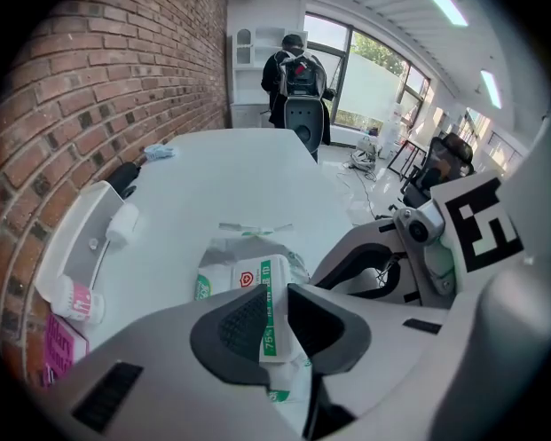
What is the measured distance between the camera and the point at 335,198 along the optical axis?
0.895 feet

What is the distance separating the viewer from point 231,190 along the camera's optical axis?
0.263m

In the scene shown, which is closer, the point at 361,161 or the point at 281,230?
the point at 281,230

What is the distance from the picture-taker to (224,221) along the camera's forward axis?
0.695 feet

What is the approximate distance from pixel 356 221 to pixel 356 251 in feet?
4.733

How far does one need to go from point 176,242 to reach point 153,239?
4.9 cm

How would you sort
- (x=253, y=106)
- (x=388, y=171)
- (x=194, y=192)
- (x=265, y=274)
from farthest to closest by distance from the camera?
1. (x=388, y=171)
2. (x=253, y=106)
3. (x=194, y=192)
4. (x=265, y=274)

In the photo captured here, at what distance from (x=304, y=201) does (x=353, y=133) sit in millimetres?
3197

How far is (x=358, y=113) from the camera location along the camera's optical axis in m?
2.230

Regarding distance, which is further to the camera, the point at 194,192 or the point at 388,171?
the point at 388,171

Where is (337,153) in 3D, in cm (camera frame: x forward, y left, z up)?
(233.3, -121.8, 130.8)

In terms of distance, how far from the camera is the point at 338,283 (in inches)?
4.80

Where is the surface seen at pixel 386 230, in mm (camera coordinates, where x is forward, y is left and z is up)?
(109, -108, -10)

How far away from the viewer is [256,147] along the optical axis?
0.412 m

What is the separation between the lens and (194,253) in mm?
172

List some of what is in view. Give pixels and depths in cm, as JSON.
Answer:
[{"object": "wipes pack", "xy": [246, 274], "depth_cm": 12.7}]

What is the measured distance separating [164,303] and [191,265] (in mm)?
62

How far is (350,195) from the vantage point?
157.4cm
